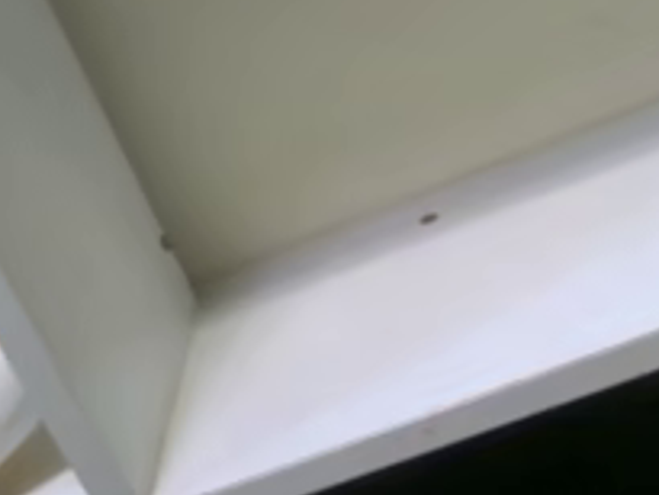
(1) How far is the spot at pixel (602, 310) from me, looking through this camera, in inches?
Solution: 12.7 in
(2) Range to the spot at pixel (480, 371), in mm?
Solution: 318 mm
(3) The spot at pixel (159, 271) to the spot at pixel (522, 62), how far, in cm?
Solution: 18.6 cm
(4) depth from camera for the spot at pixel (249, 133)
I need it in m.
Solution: 0.483 m
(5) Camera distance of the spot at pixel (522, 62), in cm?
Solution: 48.3 cm
